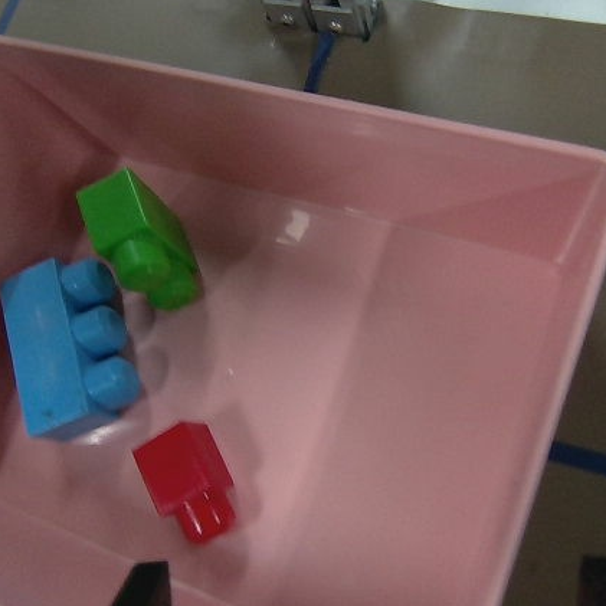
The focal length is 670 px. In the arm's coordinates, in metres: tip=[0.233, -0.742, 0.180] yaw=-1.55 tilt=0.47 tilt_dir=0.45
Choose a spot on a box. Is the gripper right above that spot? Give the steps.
Box: at (373, 354)
Where the gripper would land: (425, 560)
Gap right in the image: about -0.020 m
Gap up in the image: about 0.103 m
Image right, in the arm's axes = (cos(yaw), sin(yaw)) = (cos(-1.55), sin(-1.55)) = (0.021, -1.000)
Image up, in the arm's axes = (-sin(yaw), cos(yaw)) = (1.000, 0.021)
Move = gap right * image right + gap up * image up = -0.020 * (0.021, -1.000) + 0.103 * (1.000, 0.021) = (0.103, 0.022) m
Target = tip + move = (0.233, -0.742) + (0.103, 0.022) = (0.336, -0.720) m
Distance to move = sqrt(0.103^2 + 0.022^2) = 0.105 m
Lined up (within 0.02 m)? 0.105 >= 0.02, so no
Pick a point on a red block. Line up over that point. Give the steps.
Red block: at (182, 467)
Where the gripper would land: (425, 560)
Gap right in the image: about -0.112 m
Gap up in the image: about 0.045 m
Image right, in the arm's axes = (cos(yaw), sin(yaw)) = (cos(-1.55), sin(-1.55)) = (0.021, -1.000)
Image up, in the arm's axes = (-sin(yaw), cos(yaw)) = (1.000, 0.021)
Move = gap right * image right + gap up * image up = -0.112 * (0.021, -1.000) + 0.045 * (1.000, 0.021) = (0.043, 0.113) m
Target = tip + move = (0.233, -0.742) + (0.043, 0.113) = (0.276, -0.629) m
Distance to move = sqrt(0.043^2 + 0.113^2) = 0.121 m
Lined up to begin with (within 0.02 m)? 0.121 >= 0.02, so no
